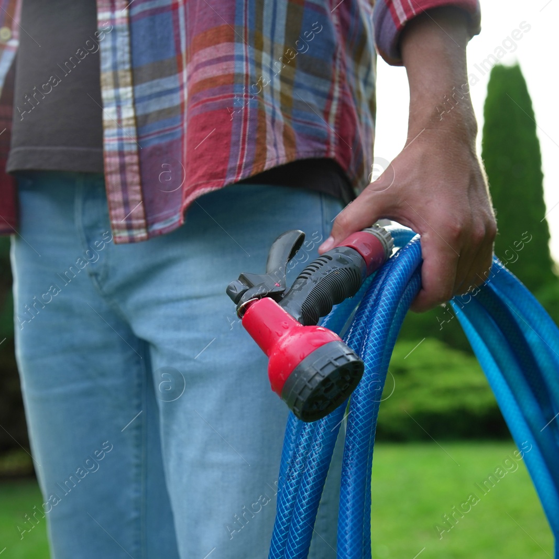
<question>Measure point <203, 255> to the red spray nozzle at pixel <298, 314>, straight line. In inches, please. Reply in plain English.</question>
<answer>Around 4.7 in, point to point.</answer>
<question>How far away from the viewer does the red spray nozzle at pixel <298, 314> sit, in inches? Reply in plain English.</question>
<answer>25.5 in or so.</answer>
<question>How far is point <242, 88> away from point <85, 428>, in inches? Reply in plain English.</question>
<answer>Somewhere around 13.4 in.</answer>
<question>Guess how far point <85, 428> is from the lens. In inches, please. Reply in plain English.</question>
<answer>I'd estimate 32.1 in.</answer>
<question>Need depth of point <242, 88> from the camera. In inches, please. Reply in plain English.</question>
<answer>Roughly 28.0 in.</answer>
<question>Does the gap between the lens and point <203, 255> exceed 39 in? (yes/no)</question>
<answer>no</answer>
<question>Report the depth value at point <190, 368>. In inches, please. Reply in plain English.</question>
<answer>Roughly 28.6 in.</answer>
